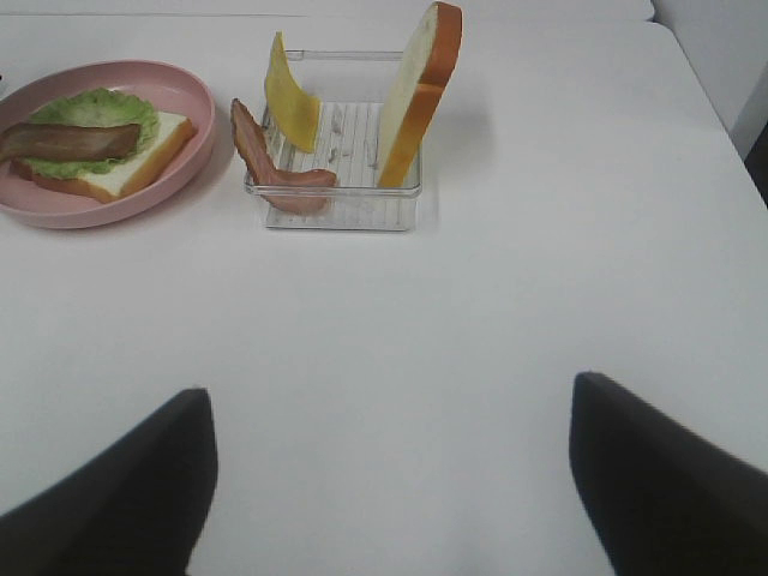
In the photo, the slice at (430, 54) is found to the right of the gripper.
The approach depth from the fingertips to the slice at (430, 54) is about 0.343 m.
